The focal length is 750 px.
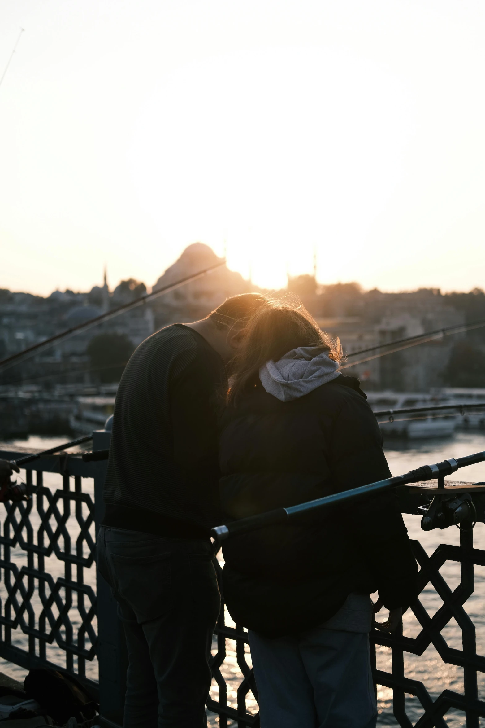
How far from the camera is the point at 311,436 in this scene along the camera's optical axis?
1.42m

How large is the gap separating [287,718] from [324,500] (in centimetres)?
52

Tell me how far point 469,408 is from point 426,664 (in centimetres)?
774

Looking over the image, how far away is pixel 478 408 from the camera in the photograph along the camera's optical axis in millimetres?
3002

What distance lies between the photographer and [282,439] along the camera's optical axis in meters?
1.44

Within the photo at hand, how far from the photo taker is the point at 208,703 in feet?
7.11

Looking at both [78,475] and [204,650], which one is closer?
[204,650]

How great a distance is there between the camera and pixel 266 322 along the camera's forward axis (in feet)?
5.20

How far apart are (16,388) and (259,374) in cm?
7040

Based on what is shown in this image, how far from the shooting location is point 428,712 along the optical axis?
1.63 metres

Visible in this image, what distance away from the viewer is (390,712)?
24.7 feet

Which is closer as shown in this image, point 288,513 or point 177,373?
point 288,513

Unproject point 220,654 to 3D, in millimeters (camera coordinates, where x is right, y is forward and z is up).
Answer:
(-62, 2172, -836)

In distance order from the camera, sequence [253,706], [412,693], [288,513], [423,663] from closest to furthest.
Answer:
[288,513], [412,693], [253,706], [423,663]

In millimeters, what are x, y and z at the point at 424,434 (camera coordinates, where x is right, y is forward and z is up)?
(11394, 47219, -4389)

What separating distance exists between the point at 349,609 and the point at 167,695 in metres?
0.57

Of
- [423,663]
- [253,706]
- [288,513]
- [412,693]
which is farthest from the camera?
[423,663]

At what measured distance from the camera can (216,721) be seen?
4.50 metres

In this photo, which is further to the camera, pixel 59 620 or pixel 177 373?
pixel 59 620

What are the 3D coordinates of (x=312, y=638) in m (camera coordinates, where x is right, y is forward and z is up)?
(0.13, 1.46, -0.53)

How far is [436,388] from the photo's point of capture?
72125 millimetres

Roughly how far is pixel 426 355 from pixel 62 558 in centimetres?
7566

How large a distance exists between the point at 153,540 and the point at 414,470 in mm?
624
